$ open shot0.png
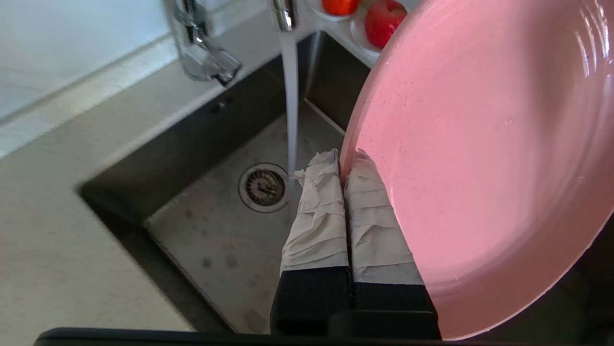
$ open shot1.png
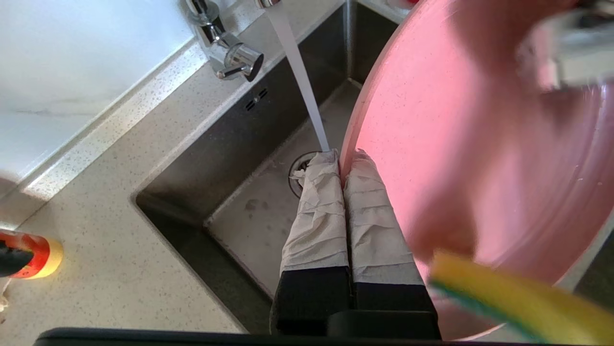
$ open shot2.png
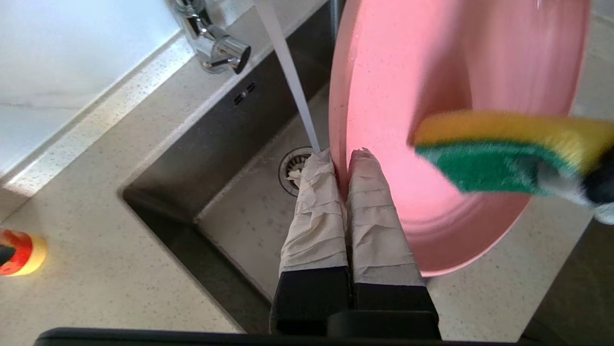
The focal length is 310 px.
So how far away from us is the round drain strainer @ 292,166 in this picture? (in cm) 62.4
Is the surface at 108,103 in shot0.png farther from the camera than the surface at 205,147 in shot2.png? No.
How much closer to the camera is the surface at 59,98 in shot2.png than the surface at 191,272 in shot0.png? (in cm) 13.6
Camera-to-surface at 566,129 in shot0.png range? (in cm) 19.3
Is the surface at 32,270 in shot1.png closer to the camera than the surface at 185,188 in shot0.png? Yes.
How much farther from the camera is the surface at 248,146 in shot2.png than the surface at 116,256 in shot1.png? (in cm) 20.2
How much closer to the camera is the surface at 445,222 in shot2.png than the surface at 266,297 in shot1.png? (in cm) 32.0
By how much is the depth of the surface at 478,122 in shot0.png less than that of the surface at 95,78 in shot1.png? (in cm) 22.8
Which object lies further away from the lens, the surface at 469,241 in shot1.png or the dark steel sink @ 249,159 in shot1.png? dark steel sink @ 249,159 in shot1.png
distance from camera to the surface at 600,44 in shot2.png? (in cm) 44.1
